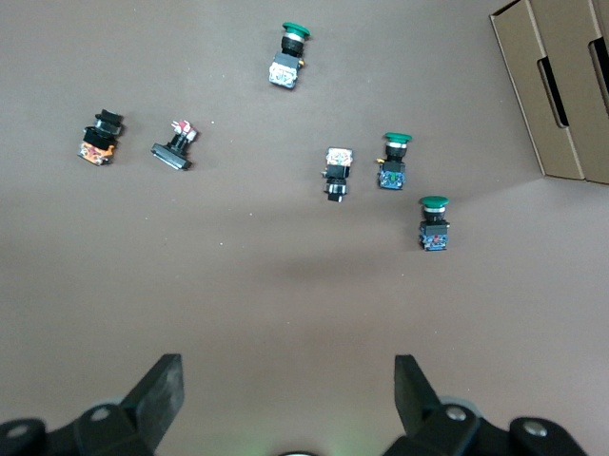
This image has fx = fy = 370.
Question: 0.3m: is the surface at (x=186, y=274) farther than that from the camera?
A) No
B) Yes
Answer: B

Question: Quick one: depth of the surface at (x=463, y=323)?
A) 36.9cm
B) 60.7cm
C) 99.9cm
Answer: B

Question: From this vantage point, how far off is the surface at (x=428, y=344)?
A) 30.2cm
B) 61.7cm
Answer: B

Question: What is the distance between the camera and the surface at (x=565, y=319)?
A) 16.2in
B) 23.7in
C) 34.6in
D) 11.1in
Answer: B

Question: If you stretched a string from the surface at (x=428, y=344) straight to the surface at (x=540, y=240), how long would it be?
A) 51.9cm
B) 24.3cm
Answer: B

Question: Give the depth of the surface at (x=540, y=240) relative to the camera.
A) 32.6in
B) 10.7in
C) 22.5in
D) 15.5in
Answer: C

